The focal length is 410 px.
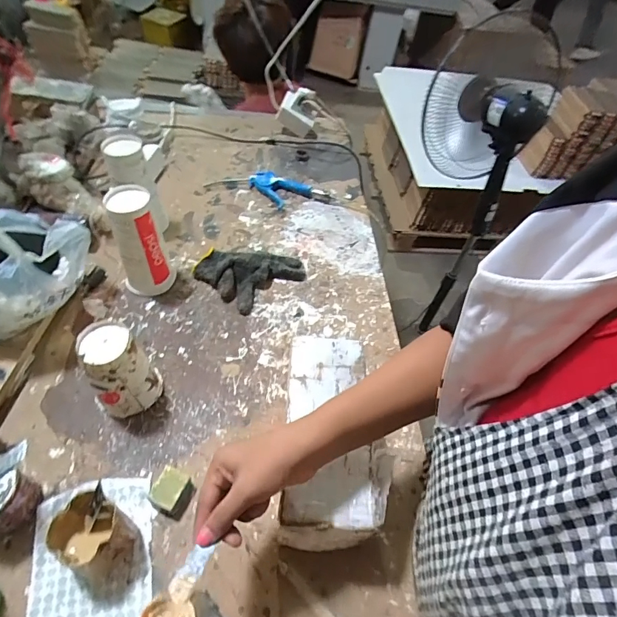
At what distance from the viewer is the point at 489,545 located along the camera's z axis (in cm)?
23.5

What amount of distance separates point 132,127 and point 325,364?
85.9 centimetres

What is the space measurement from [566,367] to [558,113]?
1.899 meters

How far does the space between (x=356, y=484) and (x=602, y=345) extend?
0.276m

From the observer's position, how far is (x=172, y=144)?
39.52 inches

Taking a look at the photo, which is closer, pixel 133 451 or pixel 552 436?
pixel 552 436

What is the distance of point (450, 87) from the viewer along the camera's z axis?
107.0cm

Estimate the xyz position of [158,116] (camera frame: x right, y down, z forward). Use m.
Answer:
(-0.397, -0.505, 1.061)

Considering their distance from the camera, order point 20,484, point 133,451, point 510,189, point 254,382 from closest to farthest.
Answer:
point 20,484 → point 133,451 → point 254,382 → point 510,189

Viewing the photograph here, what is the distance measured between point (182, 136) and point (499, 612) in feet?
3.543

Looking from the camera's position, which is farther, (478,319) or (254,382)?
(254,382)

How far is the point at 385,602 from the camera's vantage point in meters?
0.441

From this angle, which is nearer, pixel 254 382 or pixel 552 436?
pixel 552 436

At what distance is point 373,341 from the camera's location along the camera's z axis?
65.0 cm

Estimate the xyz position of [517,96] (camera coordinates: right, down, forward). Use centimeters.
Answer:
(51.7, -52.5, 100.7)

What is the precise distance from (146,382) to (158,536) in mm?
184

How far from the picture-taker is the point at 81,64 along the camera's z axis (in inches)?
90.16

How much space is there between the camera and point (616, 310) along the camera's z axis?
8.27 inches

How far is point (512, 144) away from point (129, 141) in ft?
3.116

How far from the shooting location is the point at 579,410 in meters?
0.213

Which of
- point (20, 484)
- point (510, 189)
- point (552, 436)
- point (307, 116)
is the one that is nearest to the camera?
point (552, 436)

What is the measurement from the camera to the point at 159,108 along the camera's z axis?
1.084 metres

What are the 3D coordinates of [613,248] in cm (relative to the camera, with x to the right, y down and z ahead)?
(16.3, -3.2, 21.8)
